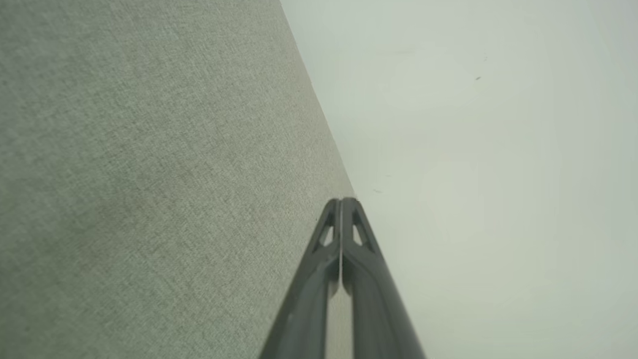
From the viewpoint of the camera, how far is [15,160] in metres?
0.124

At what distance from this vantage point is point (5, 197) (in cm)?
12.2

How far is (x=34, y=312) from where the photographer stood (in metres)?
0.119

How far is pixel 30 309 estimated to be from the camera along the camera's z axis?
0.119 m

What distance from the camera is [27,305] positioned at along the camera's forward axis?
0.119 meters

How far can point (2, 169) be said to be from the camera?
121mm
